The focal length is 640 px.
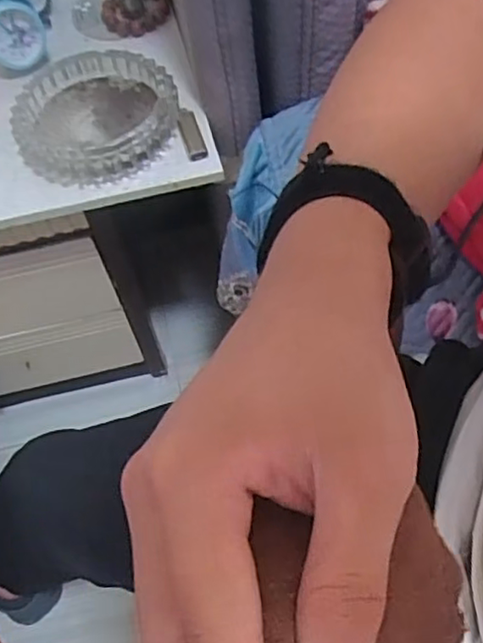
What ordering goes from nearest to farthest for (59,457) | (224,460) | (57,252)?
(224,460)
(59,457)
(57,252)

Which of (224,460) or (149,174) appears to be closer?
(224,460)

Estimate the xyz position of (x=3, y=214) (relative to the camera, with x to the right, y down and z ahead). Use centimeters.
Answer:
(-25.8, -11.4, 70.3)

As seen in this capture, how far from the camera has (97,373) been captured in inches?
43.27

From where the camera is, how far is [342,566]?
0.513 ft

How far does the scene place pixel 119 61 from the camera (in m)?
0.773

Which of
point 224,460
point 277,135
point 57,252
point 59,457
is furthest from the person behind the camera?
point 57,252

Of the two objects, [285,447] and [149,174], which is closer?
[285,447]

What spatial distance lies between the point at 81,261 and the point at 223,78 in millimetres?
304

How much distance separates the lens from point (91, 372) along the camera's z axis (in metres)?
1.081

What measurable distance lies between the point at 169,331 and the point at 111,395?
156 mm

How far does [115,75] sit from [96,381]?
0.527 metres

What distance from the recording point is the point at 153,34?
0.842m

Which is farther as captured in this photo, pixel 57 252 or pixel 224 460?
pixel 57 252

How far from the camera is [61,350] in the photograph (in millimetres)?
994

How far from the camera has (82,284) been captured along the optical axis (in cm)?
89.8

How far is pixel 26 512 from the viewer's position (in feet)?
1.966

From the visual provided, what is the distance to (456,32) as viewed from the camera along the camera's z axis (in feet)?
1.003

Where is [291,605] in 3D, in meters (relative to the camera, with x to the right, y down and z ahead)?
(0.013, 0.074, 0.163)

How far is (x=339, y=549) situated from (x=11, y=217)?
2.073 feet

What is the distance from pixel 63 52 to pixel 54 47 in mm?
18

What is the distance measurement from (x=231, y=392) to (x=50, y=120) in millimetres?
662

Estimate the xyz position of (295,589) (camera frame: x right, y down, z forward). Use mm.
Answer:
(14, 71, 166)
